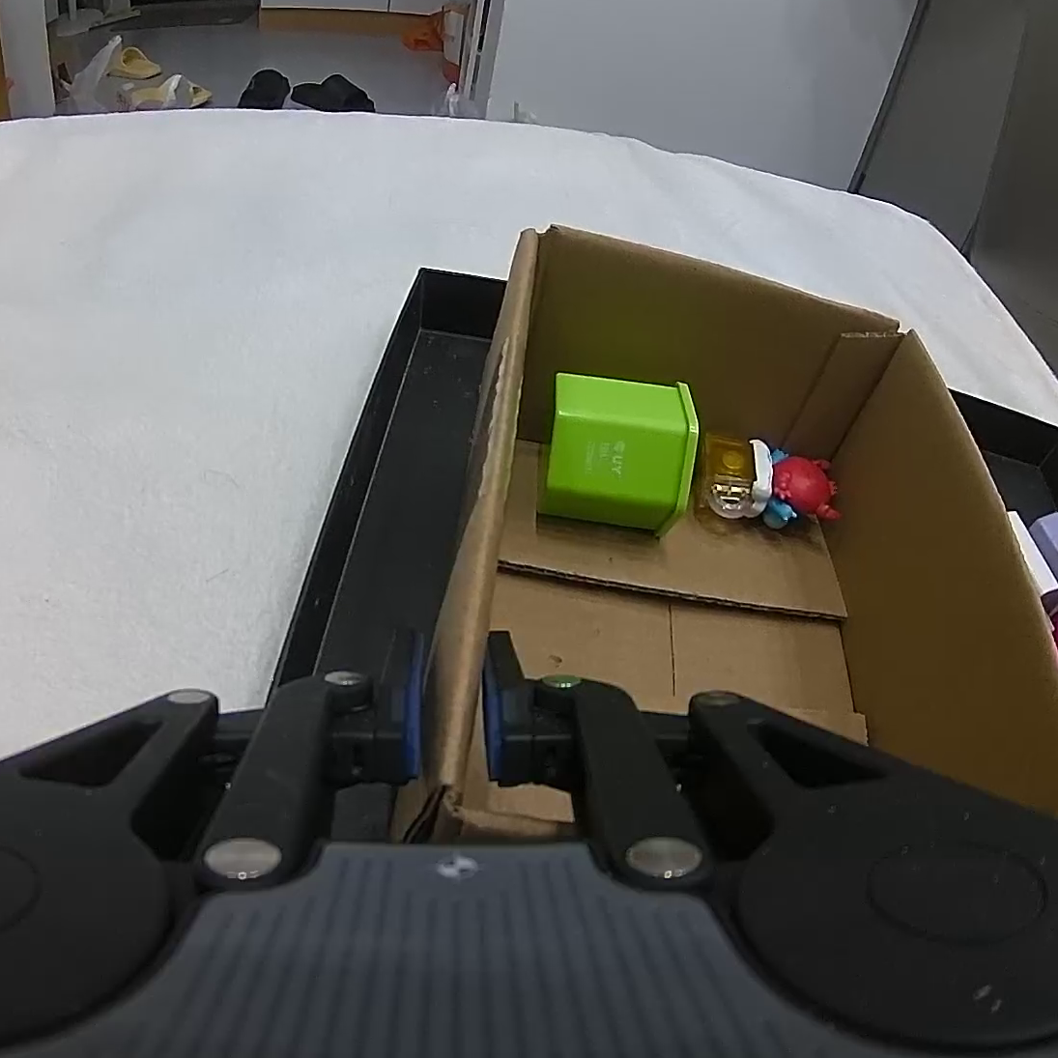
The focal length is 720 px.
* **the green cube - width:** 4.9 cm
* **Euclidean the cardboard box at (937, 566)–the yellow block at (725, 481):** 9.1 cm
* **depth reading for the green cube:** 23.3 cm
* **shallower of the cardboard box and the yellow block:** The cardboard box
